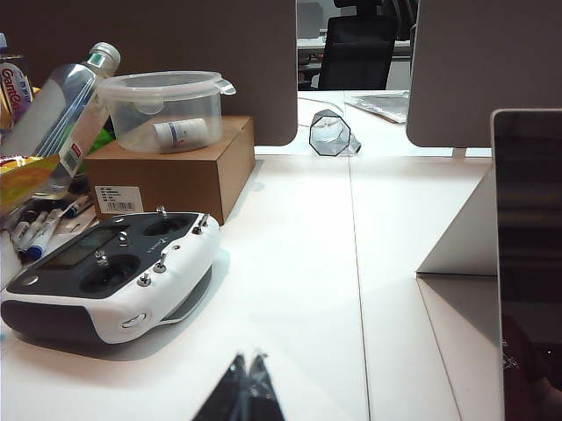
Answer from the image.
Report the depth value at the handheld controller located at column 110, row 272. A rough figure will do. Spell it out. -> Thirty-four centimetres
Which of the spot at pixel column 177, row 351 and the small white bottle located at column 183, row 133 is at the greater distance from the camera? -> The small white bottle located at column 183, row 133
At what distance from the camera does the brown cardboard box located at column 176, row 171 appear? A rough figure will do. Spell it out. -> Forty-nine centimetres
